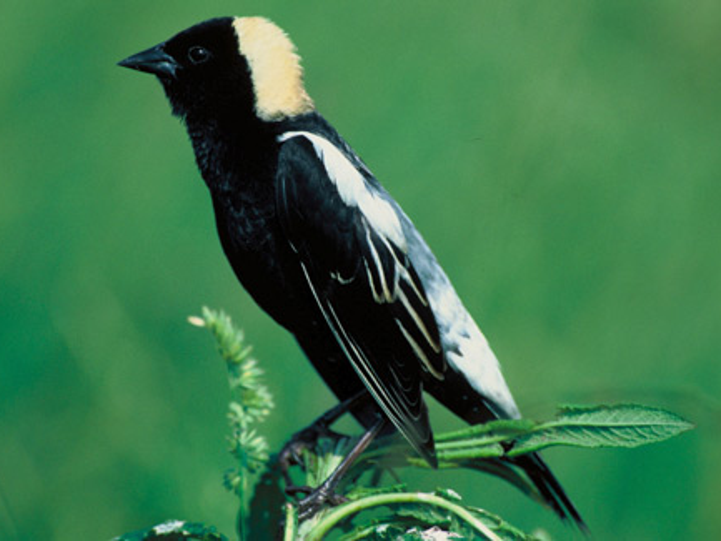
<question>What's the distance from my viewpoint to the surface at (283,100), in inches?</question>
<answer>approx. 17.5 in</answer>
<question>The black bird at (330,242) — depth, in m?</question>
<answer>approx. 0.438 m</answer>
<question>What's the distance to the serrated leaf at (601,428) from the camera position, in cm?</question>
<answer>approx. 36.0 cm</answer>
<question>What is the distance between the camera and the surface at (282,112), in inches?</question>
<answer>approx. 17.5 in</answer>
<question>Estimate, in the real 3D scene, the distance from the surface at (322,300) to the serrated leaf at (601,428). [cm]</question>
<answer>approx. 9.6 cm</answer>
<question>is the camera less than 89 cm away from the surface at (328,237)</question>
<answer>yes</answer>
